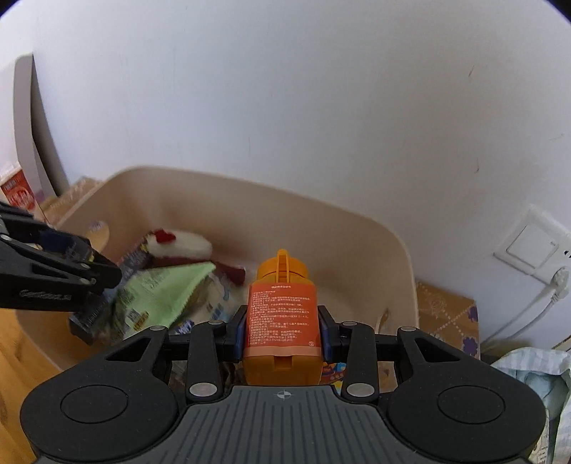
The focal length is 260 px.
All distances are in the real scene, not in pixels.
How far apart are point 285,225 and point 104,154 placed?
34.6cm

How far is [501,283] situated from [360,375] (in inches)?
14.77

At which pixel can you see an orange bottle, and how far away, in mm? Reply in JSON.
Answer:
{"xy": [280, 314], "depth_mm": 108}

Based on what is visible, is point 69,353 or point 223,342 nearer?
point 223,342

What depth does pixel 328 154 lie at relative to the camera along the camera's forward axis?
0.856ft

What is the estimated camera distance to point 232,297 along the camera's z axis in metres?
0.27

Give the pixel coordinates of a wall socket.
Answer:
[532,246]

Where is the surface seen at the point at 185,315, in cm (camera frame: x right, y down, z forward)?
(-8.4, 5.3, 20.7)

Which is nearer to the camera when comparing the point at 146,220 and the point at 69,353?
the point at 69,353

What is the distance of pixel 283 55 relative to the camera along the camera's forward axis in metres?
0.20

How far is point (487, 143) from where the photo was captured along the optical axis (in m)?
0.19

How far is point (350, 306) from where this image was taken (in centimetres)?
28.8

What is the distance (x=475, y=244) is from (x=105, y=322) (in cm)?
40.9

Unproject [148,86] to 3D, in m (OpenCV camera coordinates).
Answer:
(-0.169, -0.201, 0.247)

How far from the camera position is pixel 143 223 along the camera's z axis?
0.28 metres

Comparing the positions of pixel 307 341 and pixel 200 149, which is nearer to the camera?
pixel 307 341

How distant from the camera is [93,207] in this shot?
0.21m

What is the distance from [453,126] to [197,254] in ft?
0.95

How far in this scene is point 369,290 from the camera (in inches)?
10.03
